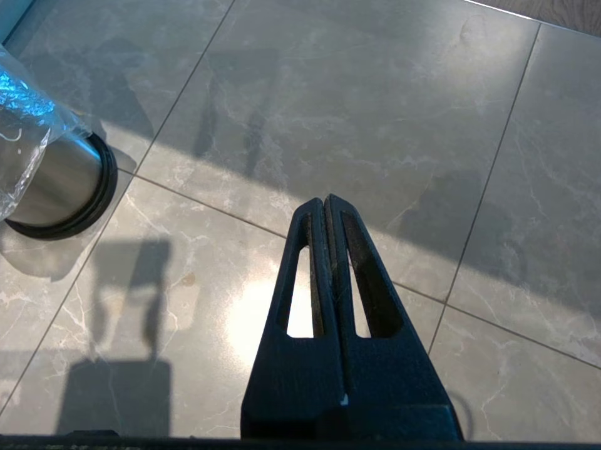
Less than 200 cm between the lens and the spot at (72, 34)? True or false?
True.
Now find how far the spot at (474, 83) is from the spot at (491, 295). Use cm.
Roughly 39.3 cm.
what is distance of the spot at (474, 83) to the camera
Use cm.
Roughly 75.1 cm.
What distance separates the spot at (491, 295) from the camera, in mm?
Roughly 645 mm.
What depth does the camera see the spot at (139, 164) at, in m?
Roughly 0.739 m.
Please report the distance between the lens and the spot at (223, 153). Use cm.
Roughly 73.7 cm.
